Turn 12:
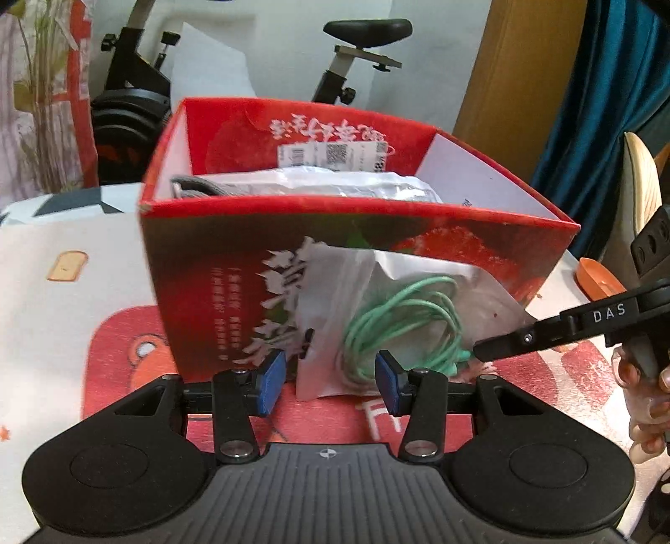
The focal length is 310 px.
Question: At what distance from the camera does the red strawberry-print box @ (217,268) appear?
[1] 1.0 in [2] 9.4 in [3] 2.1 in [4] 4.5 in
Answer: 4

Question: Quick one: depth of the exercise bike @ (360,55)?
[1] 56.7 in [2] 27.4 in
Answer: 2

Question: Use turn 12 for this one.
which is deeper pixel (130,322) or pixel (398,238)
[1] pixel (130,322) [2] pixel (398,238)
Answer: 1

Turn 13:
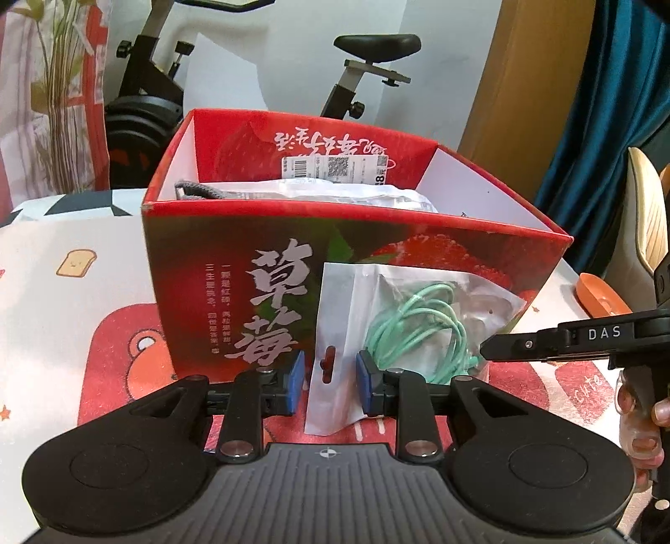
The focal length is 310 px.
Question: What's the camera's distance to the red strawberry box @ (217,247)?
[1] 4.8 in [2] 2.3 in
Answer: 1

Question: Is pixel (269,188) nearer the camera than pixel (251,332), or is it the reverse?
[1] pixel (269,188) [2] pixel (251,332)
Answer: 2

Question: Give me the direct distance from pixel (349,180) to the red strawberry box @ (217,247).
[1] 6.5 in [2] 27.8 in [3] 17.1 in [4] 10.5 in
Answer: 4

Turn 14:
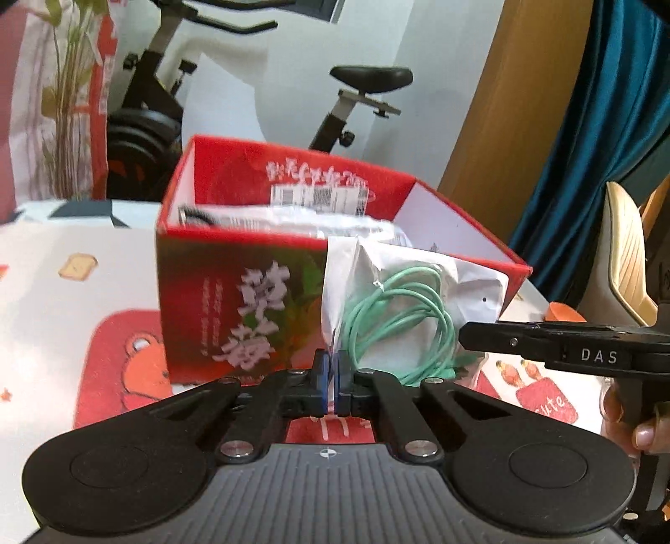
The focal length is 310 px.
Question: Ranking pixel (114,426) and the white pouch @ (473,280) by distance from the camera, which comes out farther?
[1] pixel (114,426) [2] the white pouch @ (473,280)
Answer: 2

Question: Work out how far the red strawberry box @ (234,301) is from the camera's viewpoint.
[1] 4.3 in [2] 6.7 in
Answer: 2

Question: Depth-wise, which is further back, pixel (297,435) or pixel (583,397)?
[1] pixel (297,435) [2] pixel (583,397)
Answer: 2

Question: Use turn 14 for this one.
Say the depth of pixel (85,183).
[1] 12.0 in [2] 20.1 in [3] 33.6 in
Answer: 2

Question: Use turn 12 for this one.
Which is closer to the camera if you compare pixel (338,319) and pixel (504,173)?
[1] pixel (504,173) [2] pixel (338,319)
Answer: 2

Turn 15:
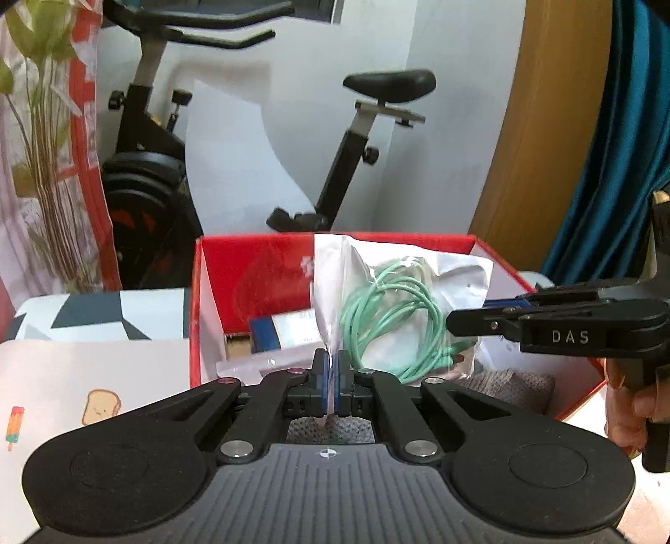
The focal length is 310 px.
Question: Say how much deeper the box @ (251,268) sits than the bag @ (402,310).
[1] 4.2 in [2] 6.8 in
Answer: 1

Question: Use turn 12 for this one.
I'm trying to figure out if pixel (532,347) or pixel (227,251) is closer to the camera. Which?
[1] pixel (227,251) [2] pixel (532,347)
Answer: 1

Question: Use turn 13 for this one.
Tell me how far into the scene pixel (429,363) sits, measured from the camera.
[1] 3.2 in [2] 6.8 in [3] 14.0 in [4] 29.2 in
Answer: 2

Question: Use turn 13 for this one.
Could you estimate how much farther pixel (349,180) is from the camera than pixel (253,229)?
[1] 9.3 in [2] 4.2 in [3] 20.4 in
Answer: 1

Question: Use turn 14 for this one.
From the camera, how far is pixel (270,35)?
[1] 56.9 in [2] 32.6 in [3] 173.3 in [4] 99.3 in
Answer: 2

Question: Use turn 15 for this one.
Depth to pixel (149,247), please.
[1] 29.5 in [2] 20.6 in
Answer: 1

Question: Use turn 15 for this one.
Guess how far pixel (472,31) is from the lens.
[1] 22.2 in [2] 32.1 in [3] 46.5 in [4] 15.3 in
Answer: 1

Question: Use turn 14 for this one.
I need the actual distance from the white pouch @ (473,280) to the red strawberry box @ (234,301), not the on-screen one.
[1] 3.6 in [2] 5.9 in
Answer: 2

